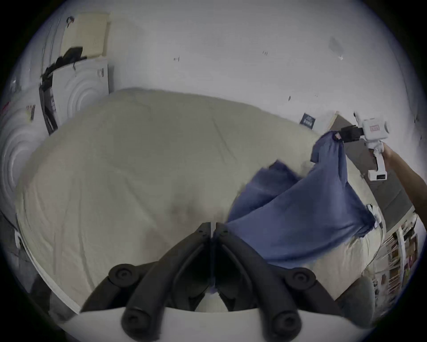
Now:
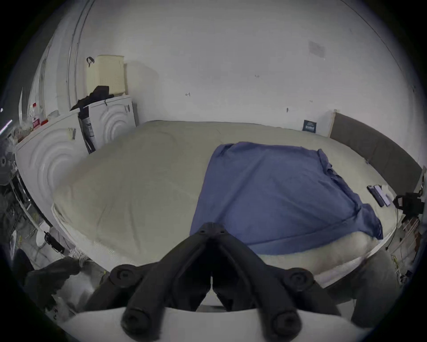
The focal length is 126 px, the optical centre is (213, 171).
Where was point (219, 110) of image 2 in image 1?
[212, 83]
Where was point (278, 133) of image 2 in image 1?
[279, 123]
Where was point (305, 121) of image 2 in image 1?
[305, 115]
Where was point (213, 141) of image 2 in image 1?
[205, 124]
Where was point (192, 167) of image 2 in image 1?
[173, 172]
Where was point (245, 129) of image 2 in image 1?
[242, 111]
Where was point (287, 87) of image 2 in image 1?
[296, 74]
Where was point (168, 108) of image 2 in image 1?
[149, 73]
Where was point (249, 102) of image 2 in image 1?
[250, 80]
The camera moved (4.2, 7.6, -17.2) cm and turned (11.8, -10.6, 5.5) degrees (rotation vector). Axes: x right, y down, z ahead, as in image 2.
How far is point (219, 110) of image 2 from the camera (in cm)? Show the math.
Match in image 1: (212, 83)
Lens distortion: too large to triangulate
Depth ≈ 111.4 cm
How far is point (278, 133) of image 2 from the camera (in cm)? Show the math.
Match in image 1: (279, 123)
Lens distortion: too large to triangulate
Depth ≈ 84.5 cm
